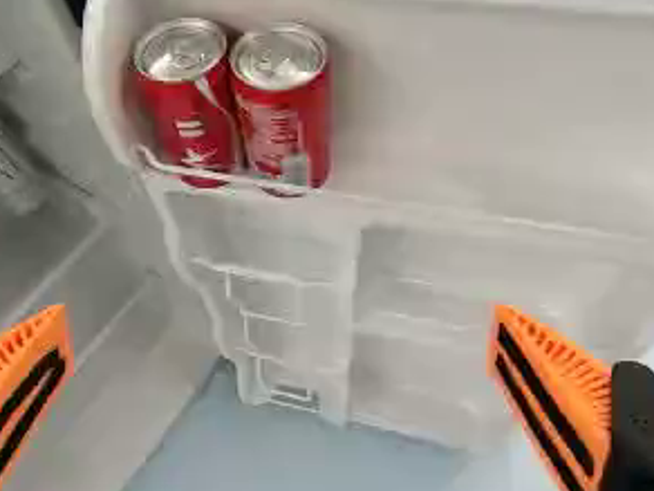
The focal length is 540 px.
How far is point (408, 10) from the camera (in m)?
0.280
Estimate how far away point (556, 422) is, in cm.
13.8
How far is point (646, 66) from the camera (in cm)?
27.1
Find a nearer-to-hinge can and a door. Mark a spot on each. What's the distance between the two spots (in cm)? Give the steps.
Nearer-to-hinge can: pixel (189, 99), depth ≈ 30.0 cm
Door: pixel (520, 115), depth ≈ 31.4 cm
Gap across the image ≈ 19.2 cm
Depth gap = 31.4 − 30.0 = 1.4 cm
Straight-line distance = √(gap across the image² + depth gap²) = √(19.2² + 1.4²) = 19.3 cm
